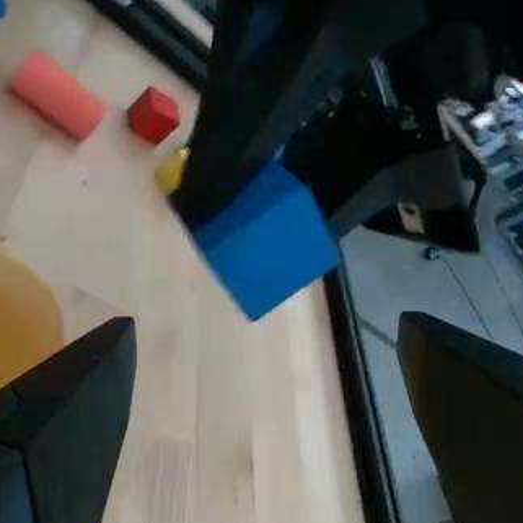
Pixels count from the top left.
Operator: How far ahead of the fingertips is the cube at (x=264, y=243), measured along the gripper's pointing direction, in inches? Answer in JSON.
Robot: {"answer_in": 0.9}
